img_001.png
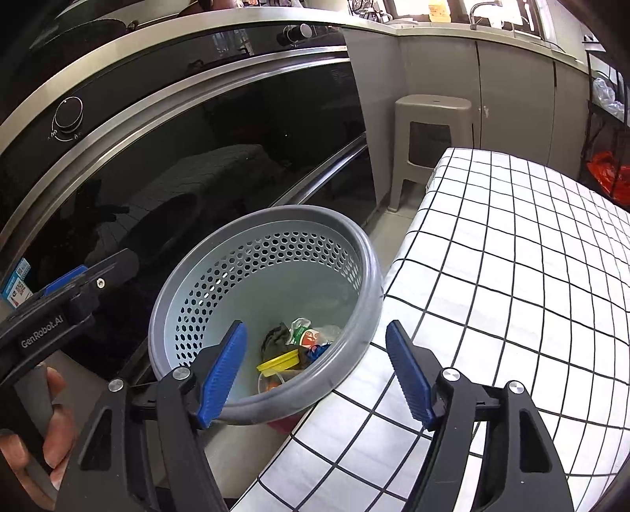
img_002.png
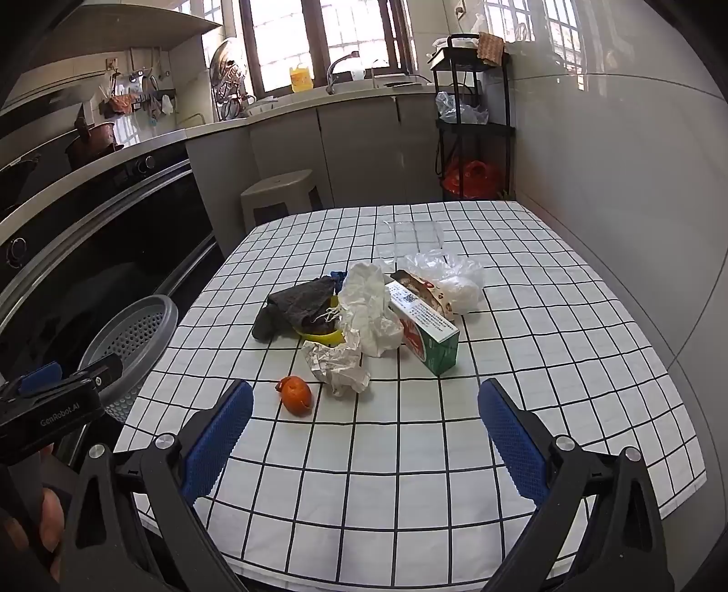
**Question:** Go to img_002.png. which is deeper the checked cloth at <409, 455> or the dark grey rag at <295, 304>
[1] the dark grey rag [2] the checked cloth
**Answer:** 1

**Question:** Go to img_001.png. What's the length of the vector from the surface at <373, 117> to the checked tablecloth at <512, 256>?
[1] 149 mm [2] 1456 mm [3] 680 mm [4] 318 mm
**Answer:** 3

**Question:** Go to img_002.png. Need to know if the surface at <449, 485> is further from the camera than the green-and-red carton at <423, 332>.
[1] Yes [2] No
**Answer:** 2

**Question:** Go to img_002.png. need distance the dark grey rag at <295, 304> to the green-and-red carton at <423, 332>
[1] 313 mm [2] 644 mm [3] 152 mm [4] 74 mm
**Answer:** 3

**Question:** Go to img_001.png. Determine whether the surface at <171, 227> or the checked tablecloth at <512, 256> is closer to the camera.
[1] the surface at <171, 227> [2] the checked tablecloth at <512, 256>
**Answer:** 2

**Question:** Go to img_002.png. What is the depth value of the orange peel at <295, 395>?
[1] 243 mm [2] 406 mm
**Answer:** 1

